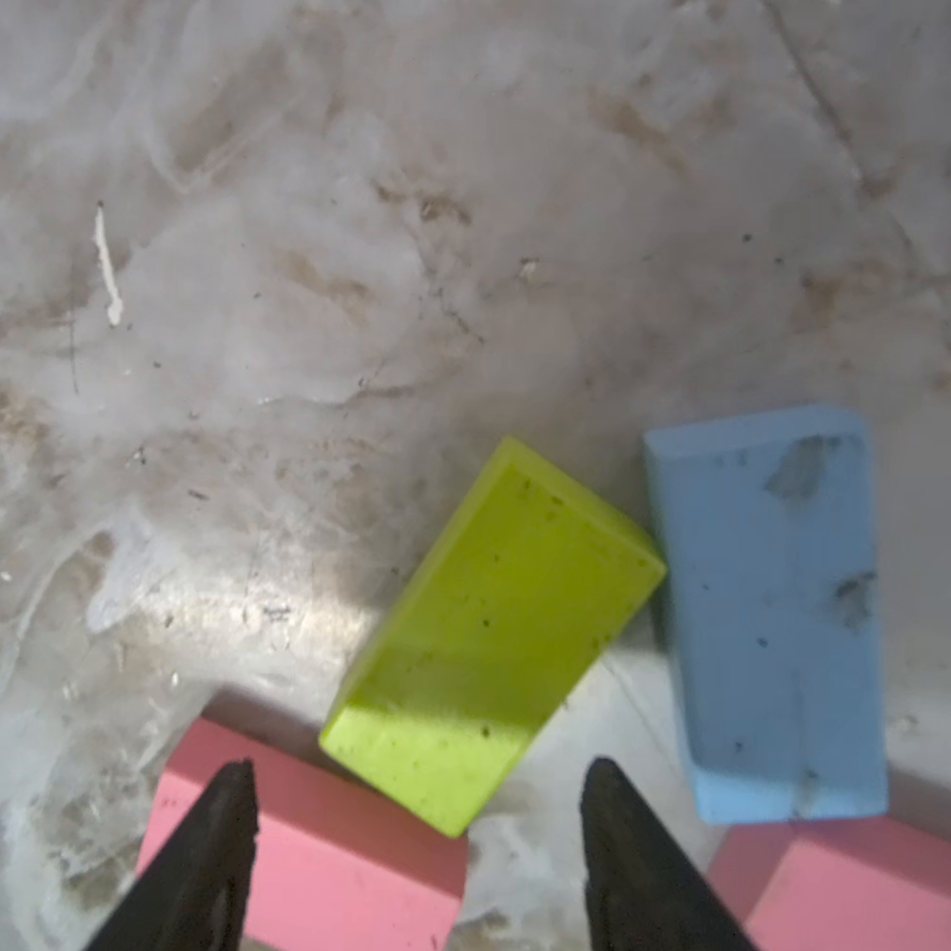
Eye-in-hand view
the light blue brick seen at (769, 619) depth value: 9.7 cm
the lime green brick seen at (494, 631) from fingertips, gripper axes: Right by 1.1 cm, then up by 1.4 cm, then forward by 1.7 cm
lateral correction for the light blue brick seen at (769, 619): Right
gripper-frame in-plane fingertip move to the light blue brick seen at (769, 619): Right by 5.2 cm, then up by 2.1 cm
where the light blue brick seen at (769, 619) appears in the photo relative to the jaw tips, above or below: Above
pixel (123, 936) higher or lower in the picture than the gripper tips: Lower
